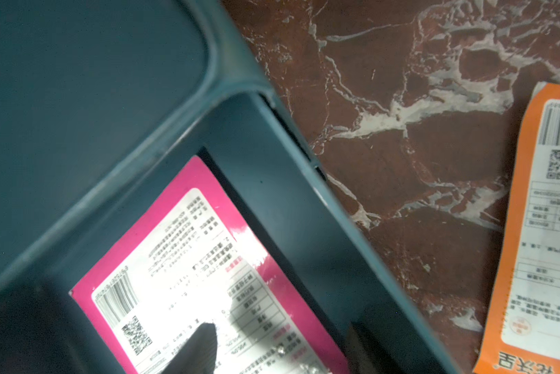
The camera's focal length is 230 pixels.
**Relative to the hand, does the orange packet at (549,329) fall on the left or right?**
Looks like right.

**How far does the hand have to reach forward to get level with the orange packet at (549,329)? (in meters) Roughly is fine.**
Estimated 0.03 m.

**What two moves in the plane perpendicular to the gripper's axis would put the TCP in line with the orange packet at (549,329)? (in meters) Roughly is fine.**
Move the gripper 0.16 m right and 0.03 m down.

